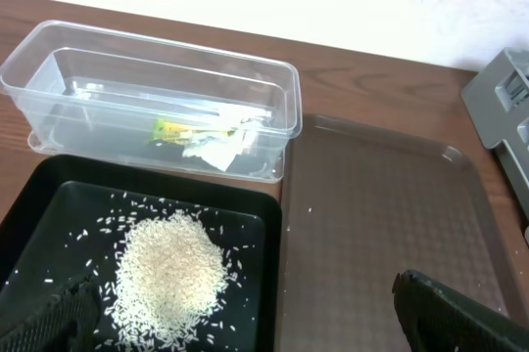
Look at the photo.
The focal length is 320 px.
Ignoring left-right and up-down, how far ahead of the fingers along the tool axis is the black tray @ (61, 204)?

0.235 meters

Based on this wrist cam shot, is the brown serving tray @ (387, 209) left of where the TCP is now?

no

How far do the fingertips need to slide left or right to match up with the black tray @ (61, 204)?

0.208 meters to the left

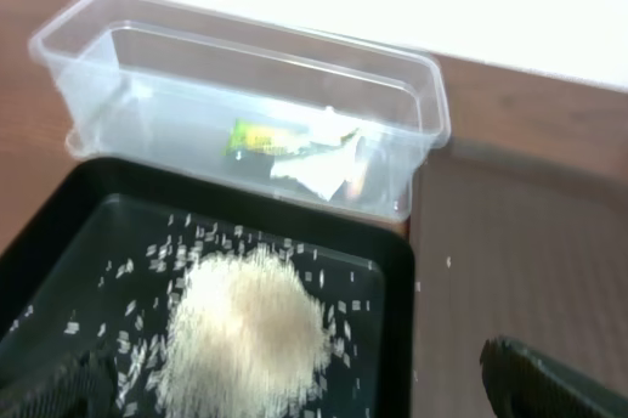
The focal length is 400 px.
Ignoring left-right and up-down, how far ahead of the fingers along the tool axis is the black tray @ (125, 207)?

0.233 meters

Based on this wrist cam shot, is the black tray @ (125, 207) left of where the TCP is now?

yes

